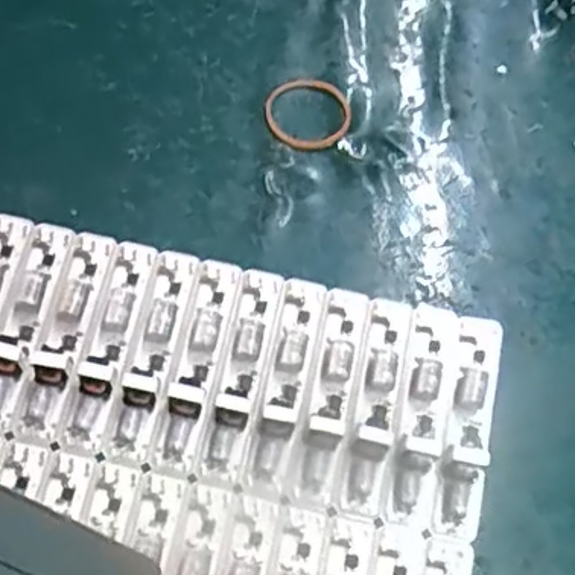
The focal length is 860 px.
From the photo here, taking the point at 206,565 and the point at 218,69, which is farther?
the point at 218,69

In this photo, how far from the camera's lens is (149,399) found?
10.59 inches

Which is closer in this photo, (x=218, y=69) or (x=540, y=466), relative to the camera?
(x=540, y=466)

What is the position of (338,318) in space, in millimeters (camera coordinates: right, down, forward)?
(17, 11, 292)

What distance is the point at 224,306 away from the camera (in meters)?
0.29

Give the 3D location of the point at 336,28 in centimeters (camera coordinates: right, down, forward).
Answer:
(1.9, -10.2, 34.4)

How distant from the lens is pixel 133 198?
0.31 metres

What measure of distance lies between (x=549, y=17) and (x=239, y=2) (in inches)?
4.86

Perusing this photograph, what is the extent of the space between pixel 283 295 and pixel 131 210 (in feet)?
0.21

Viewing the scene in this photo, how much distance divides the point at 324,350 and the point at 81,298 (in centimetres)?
8.3

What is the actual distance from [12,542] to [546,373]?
0.661 ft

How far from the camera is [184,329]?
0.28 m

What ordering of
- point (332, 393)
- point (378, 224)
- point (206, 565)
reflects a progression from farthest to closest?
point (378, 224) > point (332, 393) > point (206, 565)

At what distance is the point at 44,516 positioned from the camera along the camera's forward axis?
0.15 m

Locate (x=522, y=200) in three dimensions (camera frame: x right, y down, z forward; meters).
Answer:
(0.085, -0.031, 0.317)

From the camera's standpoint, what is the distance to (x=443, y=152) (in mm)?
324

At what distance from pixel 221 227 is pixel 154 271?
1.15 inches

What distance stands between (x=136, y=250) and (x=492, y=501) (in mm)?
144

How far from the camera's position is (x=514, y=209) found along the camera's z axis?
1.038ft

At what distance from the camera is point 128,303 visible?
0.943ft

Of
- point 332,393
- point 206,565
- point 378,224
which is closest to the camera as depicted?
point 206,565

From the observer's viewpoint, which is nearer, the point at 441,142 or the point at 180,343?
the point at 180,343

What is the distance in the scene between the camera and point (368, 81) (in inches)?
13.06
